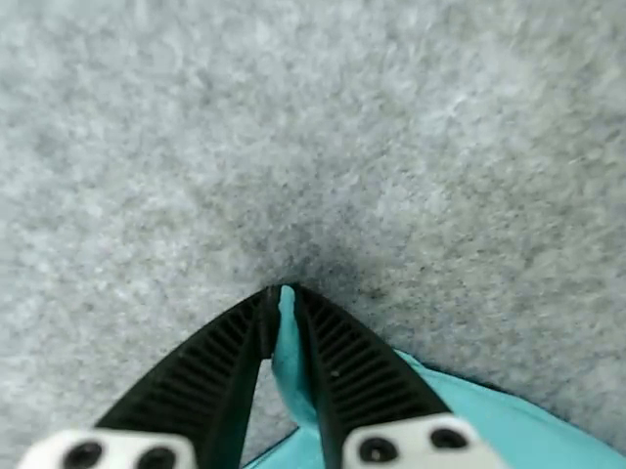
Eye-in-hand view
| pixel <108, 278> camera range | 13.3 centimeters |
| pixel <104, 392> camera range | 15.8 centimeters |
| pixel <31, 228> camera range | 12.5 centimeters |
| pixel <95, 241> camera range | 12.6 centimeters |
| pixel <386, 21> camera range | 9.4 centimeters |
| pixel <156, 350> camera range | 14.7 centimeters |
